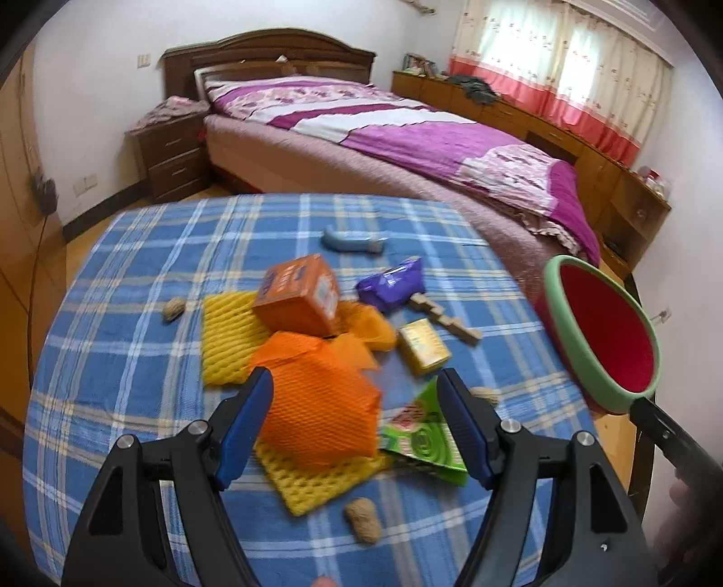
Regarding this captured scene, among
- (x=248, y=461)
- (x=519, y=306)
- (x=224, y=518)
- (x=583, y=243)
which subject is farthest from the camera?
(x=583, y=243)

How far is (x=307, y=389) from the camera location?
0.135 m

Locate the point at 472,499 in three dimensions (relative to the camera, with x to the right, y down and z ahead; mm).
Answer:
(79, 139, 143)

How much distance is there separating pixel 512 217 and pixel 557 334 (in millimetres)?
512

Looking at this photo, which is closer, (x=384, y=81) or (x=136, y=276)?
(x=136, y=276)

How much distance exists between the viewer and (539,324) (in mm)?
268

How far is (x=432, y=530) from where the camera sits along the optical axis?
0.128 metres

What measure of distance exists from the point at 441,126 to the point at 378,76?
1.972 metres

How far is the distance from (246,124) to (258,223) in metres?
1.143

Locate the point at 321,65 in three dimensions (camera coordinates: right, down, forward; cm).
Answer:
(-31.6, -198.1, 172.9)

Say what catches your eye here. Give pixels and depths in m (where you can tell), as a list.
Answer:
- blue tube (353, 241): 0.295 m
- blue plaid table (135, 280): 0.227 m
- small yellow box (424, 345): 0.210 m
- green packet (420, 434): 0.167 m
- yellow foam net (226, 334)
- purple wrapper (393, 284): 0.242 m

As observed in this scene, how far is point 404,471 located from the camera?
0.156 m

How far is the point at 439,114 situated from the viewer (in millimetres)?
1630

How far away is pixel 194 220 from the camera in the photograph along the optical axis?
1.013 feet

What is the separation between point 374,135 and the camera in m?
0.840

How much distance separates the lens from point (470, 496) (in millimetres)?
145

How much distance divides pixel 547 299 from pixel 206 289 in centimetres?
36.1

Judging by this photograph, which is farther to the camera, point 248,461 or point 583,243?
point 583,243
